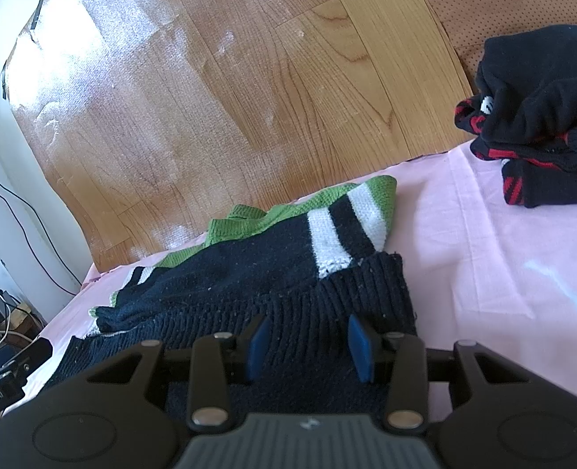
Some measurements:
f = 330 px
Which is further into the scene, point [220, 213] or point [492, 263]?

point [220, 213]

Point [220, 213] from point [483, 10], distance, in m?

0.372 meters

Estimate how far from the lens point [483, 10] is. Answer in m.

0.203 meters

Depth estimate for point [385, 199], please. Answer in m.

0.234 meters

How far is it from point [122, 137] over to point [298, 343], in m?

0.416 meters

